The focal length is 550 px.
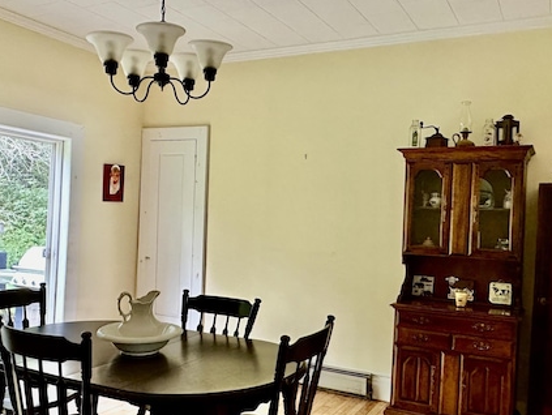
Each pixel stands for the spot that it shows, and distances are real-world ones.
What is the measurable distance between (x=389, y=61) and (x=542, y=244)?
184 cm

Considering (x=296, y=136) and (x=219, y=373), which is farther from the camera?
(x=296, y=136)

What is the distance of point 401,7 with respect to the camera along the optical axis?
3.78m

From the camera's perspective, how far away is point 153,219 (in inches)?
215

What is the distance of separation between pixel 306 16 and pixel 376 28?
0.57 meters

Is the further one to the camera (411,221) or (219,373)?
(411,221)

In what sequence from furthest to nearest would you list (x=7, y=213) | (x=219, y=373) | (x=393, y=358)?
(x=7, y=213)
(x=393, y=358)
(x=219, y=373)

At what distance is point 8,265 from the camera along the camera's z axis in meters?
4.51

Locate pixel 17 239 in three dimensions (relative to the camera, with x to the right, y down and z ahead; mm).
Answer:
(-2134, 266, 4592)

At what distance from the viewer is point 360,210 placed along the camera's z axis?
449 cm

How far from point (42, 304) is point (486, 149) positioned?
2993 mm

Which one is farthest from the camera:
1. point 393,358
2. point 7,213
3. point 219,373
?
point 7,213

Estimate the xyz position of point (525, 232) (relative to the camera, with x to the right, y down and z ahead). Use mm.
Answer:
(1755, 180, 3849)

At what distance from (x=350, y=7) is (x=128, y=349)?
2.67 meters

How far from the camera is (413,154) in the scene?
3.93 m

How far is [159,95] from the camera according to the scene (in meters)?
5.53

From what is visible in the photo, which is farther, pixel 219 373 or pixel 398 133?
pixel 398 133

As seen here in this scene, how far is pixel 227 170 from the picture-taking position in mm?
5109

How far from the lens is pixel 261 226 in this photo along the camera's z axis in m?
4.92

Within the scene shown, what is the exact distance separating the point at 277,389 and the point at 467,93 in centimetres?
291

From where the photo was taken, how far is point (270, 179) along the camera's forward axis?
4.89 meters

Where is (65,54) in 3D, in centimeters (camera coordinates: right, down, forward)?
(-179, -131, 478)

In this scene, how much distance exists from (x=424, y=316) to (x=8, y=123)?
3419 mm
